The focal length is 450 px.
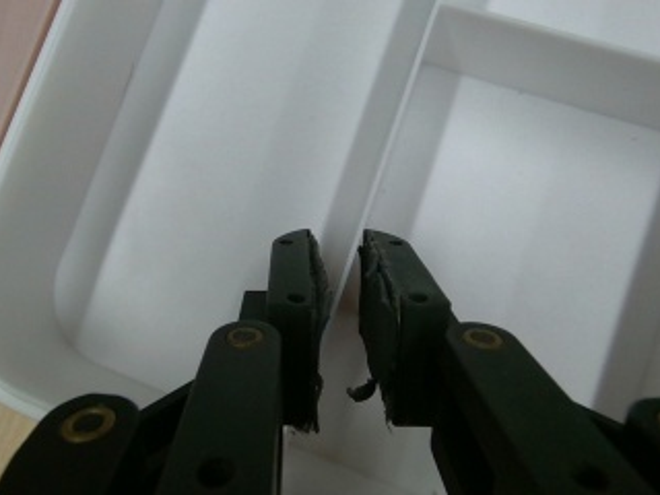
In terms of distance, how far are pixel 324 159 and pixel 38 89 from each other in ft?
0.22

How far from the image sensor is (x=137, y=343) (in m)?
0.11

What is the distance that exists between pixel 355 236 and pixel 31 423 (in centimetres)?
21.6

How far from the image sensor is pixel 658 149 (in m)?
0.11

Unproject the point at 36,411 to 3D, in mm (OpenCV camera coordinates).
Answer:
(-59, 33, 86)

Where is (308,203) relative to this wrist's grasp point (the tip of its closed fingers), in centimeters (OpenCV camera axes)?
(-0.8, -1.8, 0.2)

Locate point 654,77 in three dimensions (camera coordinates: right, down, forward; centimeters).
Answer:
(5.7, -3.0, 8.3)

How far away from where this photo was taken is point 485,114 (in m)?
0.12

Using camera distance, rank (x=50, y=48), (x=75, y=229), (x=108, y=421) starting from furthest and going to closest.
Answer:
(x=75, y=229), (x=50, y=48), (x=108, y=421)

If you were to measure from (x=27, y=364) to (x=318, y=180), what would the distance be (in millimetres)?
81

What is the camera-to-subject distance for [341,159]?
4.61 inches

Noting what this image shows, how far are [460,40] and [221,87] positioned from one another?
0.06m

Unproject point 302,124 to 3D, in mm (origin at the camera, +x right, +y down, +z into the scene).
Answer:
(-8, -33, 118)

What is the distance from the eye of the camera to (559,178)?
113 mm

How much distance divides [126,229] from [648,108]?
0.12m

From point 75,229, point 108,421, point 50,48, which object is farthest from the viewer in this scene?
point 75,229

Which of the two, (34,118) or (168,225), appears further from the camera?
(168,225)

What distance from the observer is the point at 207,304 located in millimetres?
109

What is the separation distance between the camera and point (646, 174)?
4.41 inches

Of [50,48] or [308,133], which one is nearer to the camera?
[50,48]

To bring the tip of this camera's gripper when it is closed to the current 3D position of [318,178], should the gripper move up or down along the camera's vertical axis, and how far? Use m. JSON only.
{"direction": "up", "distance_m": 0.024}

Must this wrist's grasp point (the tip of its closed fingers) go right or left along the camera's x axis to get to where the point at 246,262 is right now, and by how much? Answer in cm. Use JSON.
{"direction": "left", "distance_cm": 2.4}

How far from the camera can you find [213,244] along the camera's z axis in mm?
116

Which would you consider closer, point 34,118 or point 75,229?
point 34,118

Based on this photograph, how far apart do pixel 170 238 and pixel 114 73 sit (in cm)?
4.6

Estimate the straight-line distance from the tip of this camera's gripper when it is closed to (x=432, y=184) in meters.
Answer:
0.03

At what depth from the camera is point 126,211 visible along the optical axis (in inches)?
4.59
